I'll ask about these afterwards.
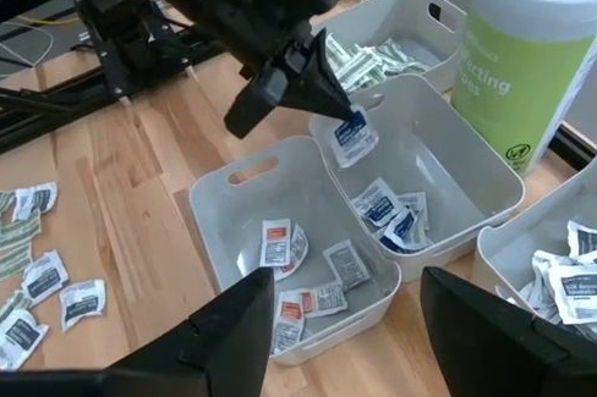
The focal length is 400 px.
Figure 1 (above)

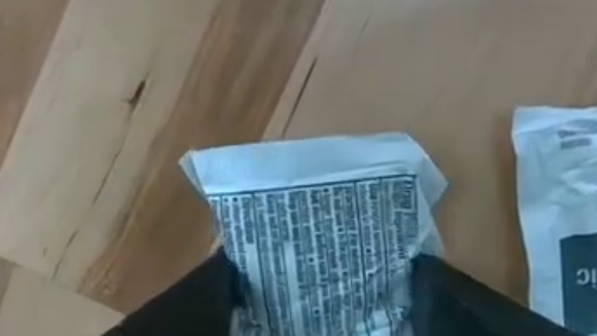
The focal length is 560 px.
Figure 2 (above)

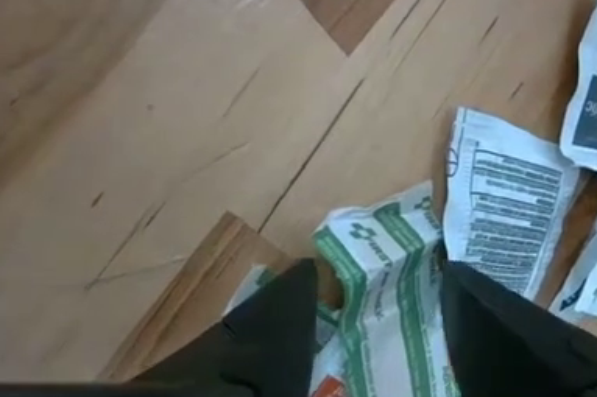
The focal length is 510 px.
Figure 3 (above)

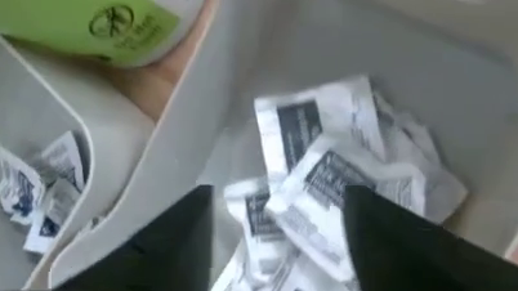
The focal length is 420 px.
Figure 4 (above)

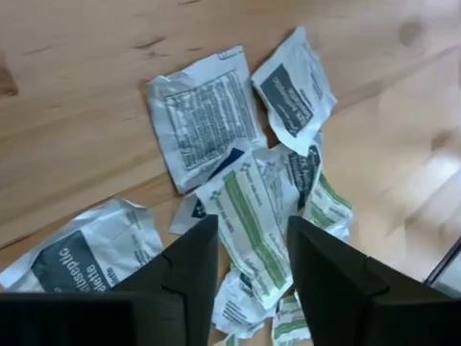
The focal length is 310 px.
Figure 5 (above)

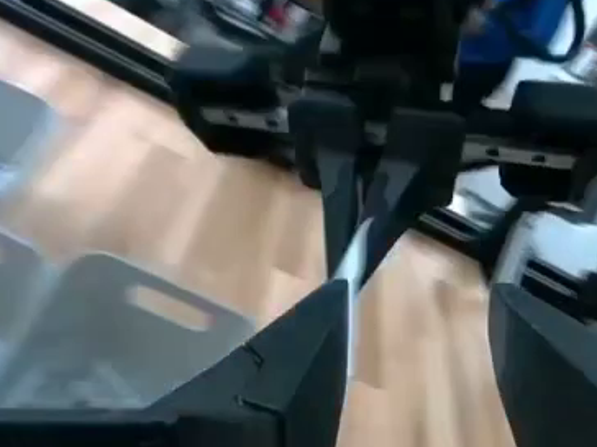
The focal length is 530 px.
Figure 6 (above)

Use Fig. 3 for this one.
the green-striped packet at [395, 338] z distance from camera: 0.12 m
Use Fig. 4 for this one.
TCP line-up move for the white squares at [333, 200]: Right 0.03 m, then down 0.04 m
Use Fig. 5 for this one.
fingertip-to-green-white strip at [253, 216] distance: 0.05 m
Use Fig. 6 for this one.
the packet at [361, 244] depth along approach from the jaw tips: 0.09 m
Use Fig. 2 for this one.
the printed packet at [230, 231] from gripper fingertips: 0.03 m
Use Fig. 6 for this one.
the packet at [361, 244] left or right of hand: Left
